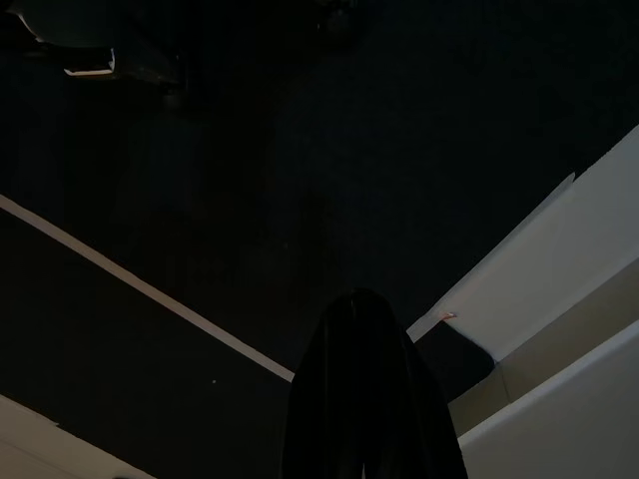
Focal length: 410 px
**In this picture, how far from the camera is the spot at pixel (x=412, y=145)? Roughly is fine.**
About 66 cm from the camera.

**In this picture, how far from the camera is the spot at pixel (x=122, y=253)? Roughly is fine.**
About 85 cm from the camera.

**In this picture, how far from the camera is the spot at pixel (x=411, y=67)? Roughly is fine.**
About 61 cm from the camera.

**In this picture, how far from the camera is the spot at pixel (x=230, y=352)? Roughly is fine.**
About 93 cm from the camera.

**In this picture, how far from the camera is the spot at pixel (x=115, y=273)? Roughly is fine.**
About 87 cm from the camera.

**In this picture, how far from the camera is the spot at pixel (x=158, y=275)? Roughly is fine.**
About 86 cm from the camera.

